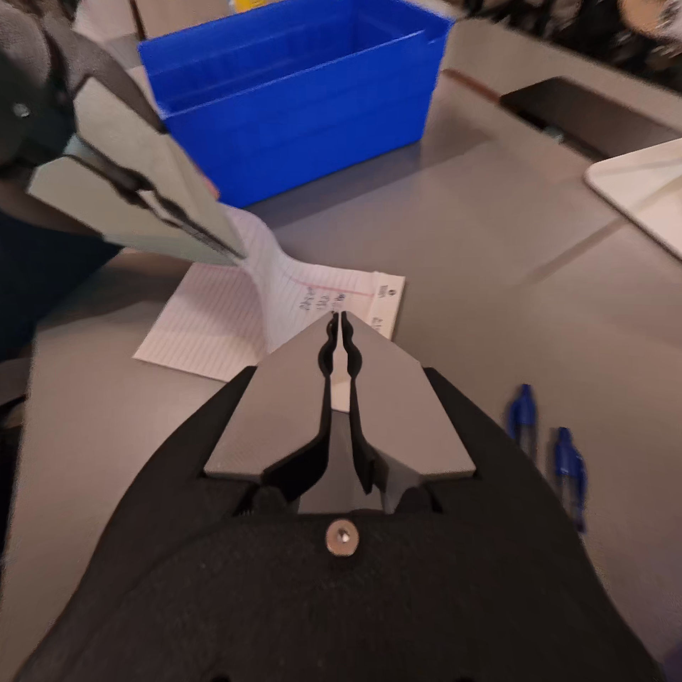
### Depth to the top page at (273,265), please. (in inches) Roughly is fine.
10in.

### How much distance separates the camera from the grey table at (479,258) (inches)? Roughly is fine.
10in.

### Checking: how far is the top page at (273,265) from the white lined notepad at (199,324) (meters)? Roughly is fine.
0.08m.

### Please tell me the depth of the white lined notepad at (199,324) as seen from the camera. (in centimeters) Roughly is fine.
25cm.

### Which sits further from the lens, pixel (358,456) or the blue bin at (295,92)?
The blue bin at (295,92).

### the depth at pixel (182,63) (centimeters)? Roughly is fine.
35cm.

